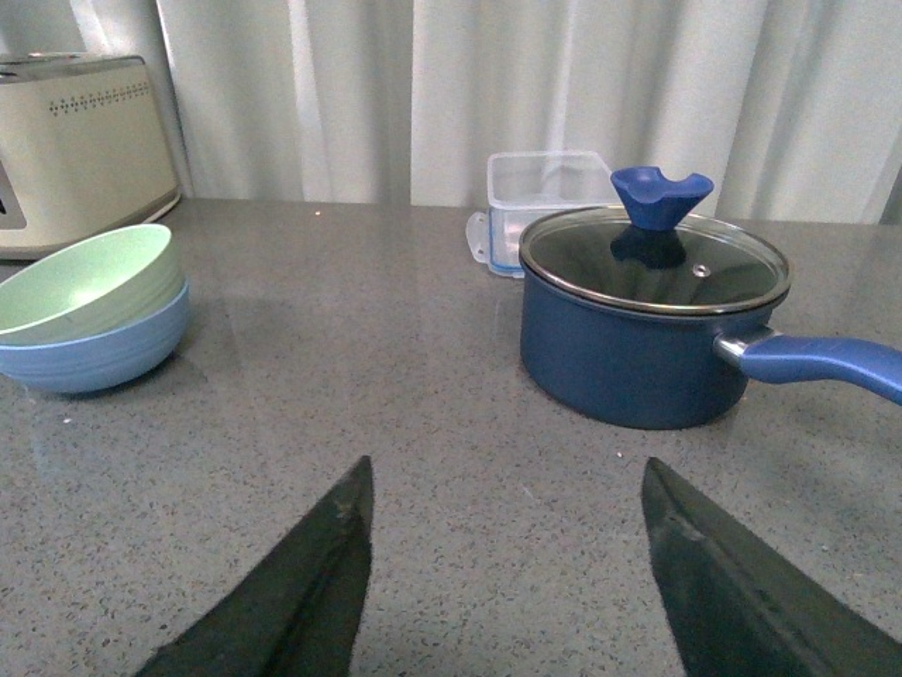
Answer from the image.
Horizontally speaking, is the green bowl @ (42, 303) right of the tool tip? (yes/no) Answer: no
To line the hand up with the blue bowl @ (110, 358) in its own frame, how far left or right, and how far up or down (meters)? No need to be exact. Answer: 0.22m to the left, then 0.11m down
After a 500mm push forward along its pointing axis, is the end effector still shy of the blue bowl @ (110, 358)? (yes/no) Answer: no
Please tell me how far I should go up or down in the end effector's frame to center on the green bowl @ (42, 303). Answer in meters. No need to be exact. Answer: 0.11m down
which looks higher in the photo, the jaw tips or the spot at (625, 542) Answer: the jaw tips
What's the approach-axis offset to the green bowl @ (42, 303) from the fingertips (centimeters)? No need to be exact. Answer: roughly 29cm
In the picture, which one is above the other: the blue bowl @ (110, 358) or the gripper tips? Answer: the blue bowl @ (110, 358)
